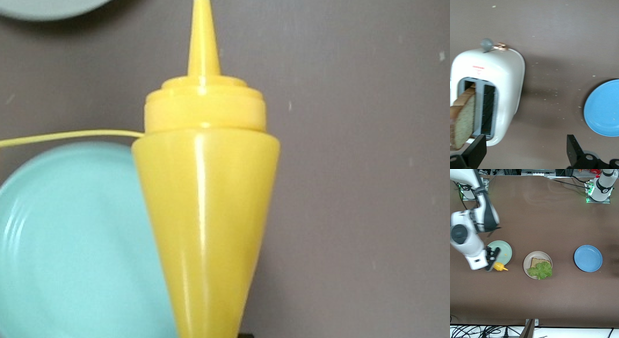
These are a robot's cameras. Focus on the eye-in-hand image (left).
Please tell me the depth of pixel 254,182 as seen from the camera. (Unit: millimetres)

129 millimetres.

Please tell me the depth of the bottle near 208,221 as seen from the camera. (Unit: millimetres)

123 millimetres.

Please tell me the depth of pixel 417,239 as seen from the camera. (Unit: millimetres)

360 millimetres.

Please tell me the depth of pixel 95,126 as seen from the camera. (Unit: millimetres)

377 millimetres.

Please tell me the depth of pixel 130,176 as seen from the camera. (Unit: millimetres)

367 millimetres.

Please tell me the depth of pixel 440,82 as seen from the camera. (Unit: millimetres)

352 millimetres.

